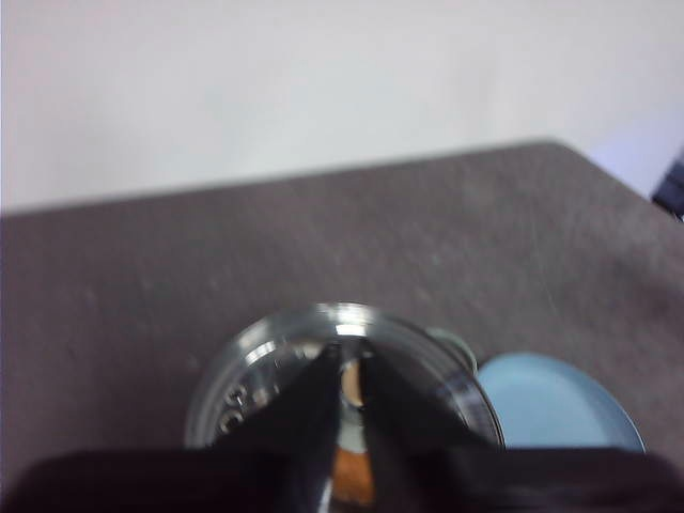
The z-distance from the camera to point (464, 343) is 626 mm.
Depth comparison of point (355, 170) and point (197, 407): the farther is point (355, 170).
The camera is separated from point (197, 236) by 697 mm.
Point (643, 297) appears at a camera distance of 756 mm.
